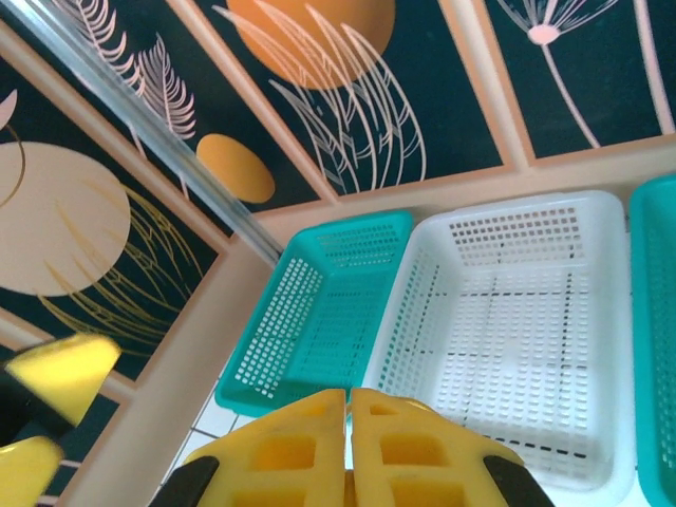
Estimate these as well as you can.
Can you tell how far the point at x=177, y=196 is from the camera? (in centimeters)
85.8
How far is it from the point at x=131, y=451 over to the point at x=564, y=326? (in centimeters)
74.9
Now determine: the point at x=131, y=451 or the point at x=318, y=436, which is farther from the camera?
point at x=131, y=451
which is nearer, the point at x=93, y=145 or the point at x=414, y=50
point at x=414, y=50
